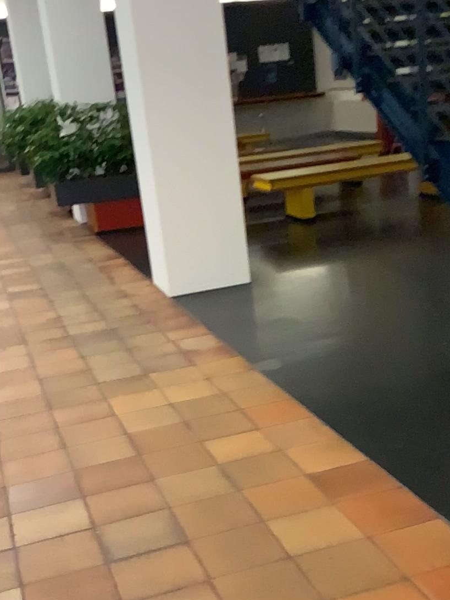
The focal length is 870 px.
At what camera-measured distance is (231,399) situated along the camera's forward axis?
3.88 m

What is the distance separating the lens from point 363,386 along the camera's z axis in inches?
151

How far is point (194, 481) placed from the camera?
310cm

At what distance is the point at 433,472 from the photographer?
2928 millimetres

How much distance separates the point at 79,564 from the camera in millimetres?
2617

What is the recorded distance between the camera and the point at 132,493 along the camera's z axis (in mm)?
3056

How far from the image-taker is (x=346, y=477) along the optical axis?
9.80 ft

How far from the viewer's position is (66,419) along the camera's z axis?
3.84 m

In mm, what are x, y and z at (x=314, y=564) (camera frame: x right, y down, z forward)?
(257, 761, 2460)

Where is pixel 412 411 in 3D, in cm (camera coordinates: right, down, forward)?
(76, 45, 347)

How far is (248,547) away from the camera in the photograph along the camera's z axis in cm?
259
